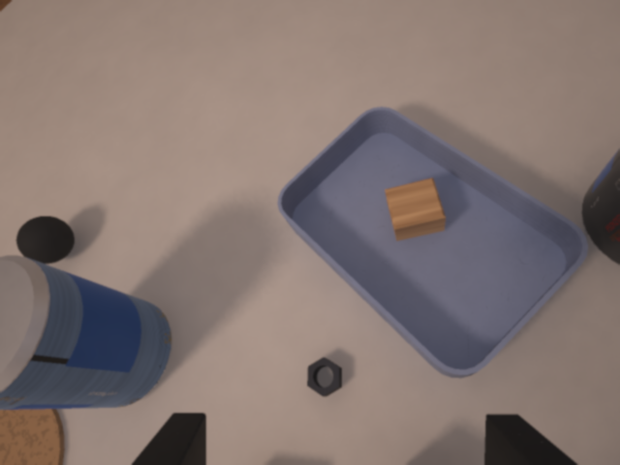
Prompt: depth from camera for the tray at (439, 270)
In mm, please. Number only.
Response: 244

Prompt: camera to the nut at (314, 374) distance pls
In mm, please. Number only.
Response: 235

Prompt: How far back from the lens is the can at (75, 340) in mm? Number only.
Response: 195

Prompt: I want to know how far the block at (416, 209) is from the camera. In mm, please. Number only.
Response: 240

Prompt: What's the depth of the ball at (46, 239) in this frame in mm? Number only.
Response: 304

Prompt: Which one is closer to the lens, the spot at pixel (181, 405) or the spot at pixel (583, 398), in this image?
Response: spot at pixel (583, 398)

